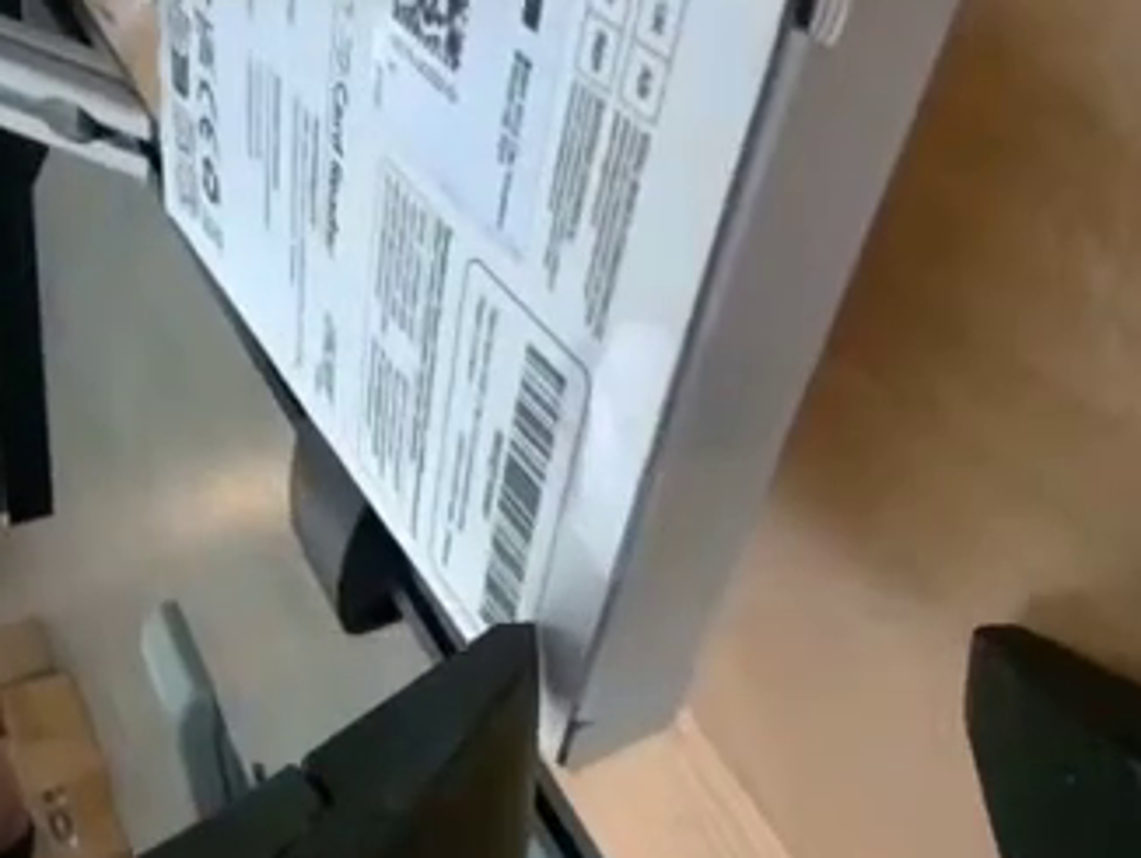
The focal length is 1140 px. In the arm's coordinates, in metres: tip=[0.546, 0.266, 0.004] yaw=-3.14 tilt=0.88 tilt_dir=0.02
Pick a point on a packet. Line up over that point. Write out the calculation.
Packet: pixel (565, 225)
Where the gripper would land: (753, 668)
Gap right in the picture ≈ -0.008 m
Gap up in the picture ≈ 0.042 m
Picture right, in the arm's axes = (cos(yaw), sin(yaw)) = (cos(-3.14), sin(-3.14)) = (-1.000, -0.002)
Picture up, in the arm's axes = (-sin(yaw), cos(yaw)) = (0.002, -1.000)
Move = gap right × picture right + gap up × picture up = -0.008 × (-1.000, -0.002) + 0.042 × (0.002, -1.000) = (0.008, -0.042) m
New position = tip + move = (0.546, 0.266) + (0.008, -0.042) = (0.554, 0.224) m
Length of the move = √(0.008² + (-0.042)²) = 0.043 m
Lined up to begin with (within 0.02 m)? 0.043 ≥ 0.02, so no
